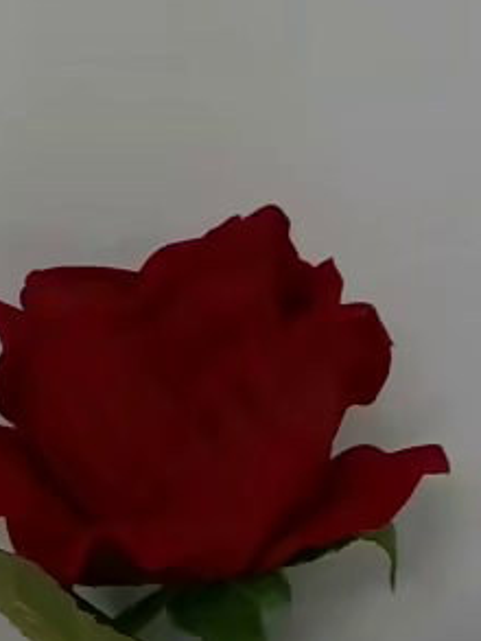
What's the spatial distance between the surface at (414, 51) and the surface at (455, 95) in m?
~0.015 metres.
Does the surface at (237, 18) fall at a range of less than 0.1 metres from the camera?
Nope.
Which one's nearer, the surface at (475, 241) or the surface at (77, 480)?
The surface at (77, 480).
Less than 0.22 metres between the lens and the surface at (289, 510)?
Yep.
Does the surface at (200, 88) lie beyond 0.15 metres of the camera?
Yep.
Camera-to-surface at (455, 95) range in m?
~0.226 metres.
What is the distance between the camera and the surface at (414, 51) in m?
~0.226 metres.
